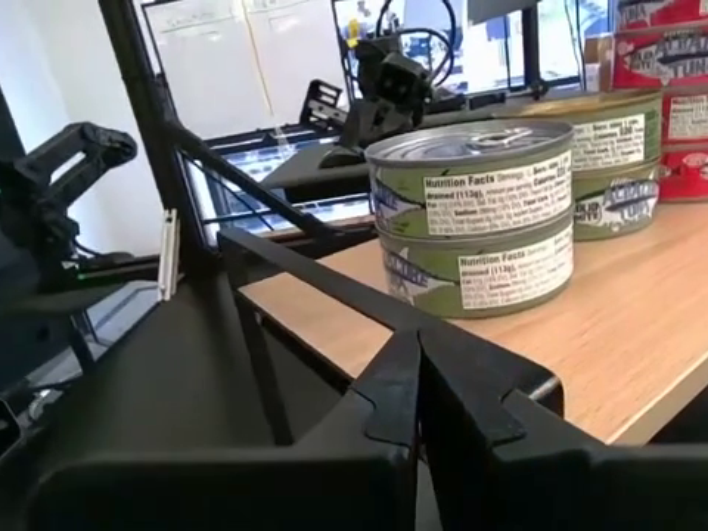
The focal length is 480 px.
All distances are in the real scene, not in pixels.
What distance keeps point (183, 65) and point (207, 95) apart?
8.88 inches

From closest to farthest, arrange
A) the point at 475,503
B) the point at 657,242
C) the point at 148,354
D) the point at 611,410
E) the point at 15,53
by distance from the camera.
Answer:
the point at 475,503, the point at 611,410, the point at 657,242, the point at 148,354, the point at 15,53

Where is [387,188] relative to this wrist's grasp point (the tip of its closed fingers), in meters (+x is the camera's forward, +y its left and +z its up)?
(0.076, 0.003, 0.049)

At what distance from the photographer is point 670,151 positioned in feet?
0.81

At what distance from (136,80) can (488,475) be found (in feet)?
2.53

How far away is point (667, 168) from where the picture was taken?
0.25 meters

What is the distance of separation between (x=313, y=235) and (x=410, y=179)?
0.61m

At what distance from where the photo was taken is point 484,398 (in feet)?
0.23

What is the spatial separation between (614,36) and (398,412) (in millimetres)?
274

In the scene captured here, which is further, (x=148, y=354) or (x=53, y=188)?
(x=53, y=188)

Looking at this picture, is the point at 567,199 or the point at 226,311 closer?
the point at 567,199

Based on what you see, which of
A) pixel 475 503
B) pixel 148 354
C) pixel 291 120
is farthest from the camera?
pixel 291 120

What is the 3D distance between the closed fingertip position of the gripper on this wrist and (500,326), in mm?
81

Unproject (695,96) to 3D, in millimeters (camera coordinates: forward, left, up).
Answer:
(233, -172, 85)

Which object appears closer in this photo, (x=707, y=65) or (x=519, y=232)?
(x=519, y=232)

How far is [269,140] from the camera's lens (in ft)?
10.29

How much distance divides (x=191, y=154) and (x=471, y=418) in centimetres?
75.3

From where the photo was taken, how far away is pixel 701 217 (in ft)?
0.77

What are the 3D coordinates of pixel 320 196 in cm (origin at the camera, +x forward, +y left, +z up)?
(114.0, 7.7, 16.1)

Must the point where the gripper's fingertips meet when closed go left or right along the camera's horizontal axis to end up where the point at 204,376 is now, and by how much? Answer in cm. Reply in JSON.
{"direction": "left", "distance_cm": 16.1}

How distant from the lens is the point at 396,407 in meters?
0.07

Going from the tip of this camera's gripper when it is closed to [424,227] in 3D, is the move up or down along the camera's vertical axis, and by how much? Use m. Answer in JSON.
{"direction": "up", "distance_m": 0.033}

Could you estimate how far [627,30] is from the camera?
24.5 cm

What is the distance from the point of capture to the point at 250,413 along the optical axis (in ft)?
1.32

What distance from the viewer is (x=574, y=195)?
22.2 centimetres

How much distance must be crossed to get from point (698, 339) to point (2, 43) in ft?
10.38

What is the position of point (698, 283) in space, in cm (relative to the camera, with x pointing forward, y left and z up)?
(18.1, -13.5, -0.7)
